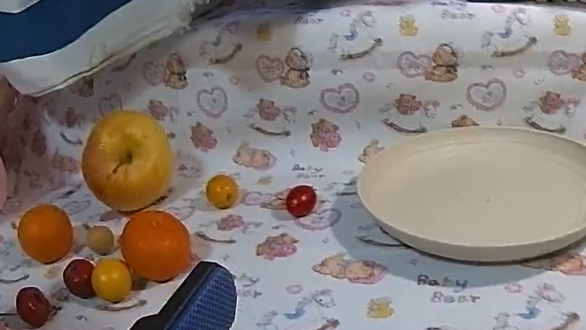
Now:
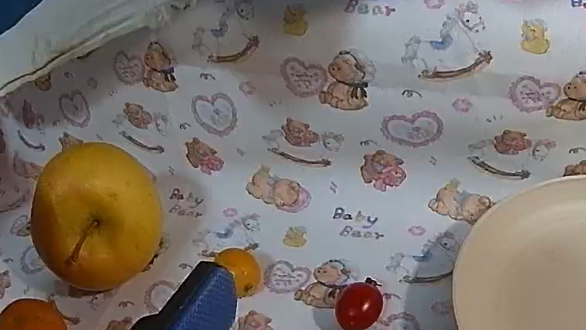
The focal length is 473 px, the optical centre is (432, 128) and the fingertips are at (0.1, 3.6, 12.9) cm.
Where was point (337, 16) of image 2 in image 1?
[289, 27]
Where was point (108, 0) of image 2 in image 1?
[150, 17]
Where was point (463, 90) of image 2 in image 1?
[367, 66]
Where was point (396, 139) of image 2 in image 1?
[330, 108]
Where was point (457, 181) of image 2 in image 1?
[377, 140]
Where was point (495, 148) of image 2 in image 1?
[397, 110]
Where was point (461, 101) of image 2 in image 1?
[367, 74]
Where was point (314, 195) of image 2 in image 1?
[279, 158]
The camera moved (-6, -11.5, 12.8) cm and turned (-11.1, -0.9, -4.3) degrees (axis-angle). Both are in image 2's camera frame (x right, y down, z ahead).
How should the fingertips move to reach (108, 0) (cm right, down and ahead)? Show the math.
Match in image 1: (150, 17)
Lens distortion: too large to triangulate
Depth by eye ≈ 20.8 cm
Right of the camera ≈ -17.7 cm
Down from the camera ≈ -7.0 cm
Offset = (right, down, depth) − fingertips = (-17.7, -7.0, 20.8) − (0.1, 3.6, 12.9) = (-17.8, -10.6, 7.9) cm
Between the fingers? no
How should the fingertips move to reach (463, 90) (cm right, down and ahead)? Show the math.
Match in image 1: (367, 66)
Lens distortion: small
With the camera's turn undone = (367, 66) rotated by (11.1, 0.9, 4.3) degrees = (380, -35)
Disparity in y = -35 − 90 = -125 px
Pixels from centre = -35 − 128 = -163 px
Depth = (focal length × move down − pixels from centre × move ahead) / disparity = (473 × (-11.5) − (-163) × 12.8) / (-125) = (-5439.5 − (-2086.4)) / (-125) = -3353.1 / (-125) = 26.8 cm
Right of the camera = (x − centre x) × depth / focal length = (463 − 432) × 26.8 / 473 = 1.8 cm
Down from the camera = (y − centre y) × depth / focal length = (90 − 128) × 26.8 / 473 = -2.2 cm
Offset = (right, down, depth) − fingertips = (1.8, -2.2, 26.8) − (0.1, 3.6, 12.9) = (1.7, -5.8, 13.9) cm
Between the fingers? no
